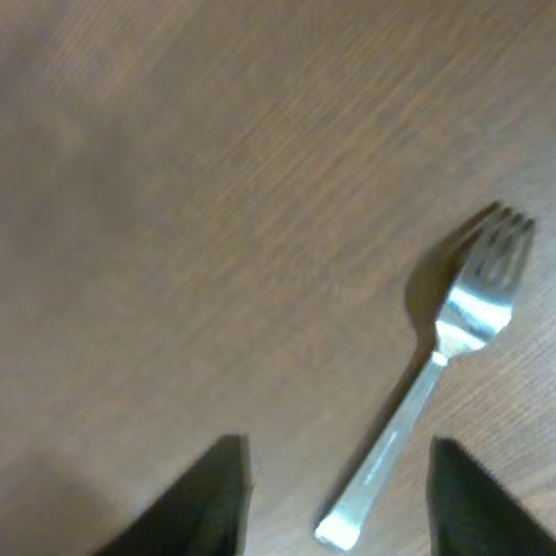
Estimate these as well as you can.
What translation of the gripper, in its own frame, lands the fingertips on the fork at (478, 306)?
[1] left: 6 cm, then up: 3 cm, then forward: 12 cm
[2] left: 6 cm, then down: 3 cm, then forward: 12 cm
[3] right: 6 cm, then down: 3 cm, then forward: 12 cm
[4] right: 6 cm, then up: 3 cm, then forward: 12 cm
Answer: 3
